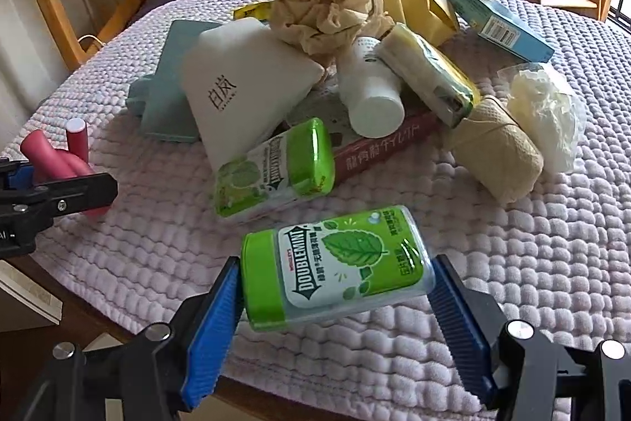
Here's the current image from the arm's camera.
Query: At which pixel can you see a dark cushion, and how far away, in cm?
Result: Not in this picture
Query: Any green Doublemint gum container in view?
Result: Yes
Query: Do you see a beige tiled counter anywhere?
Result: No
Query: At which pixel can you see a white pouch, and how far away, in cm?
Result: (x=239, y=95), 18.1 centimeters
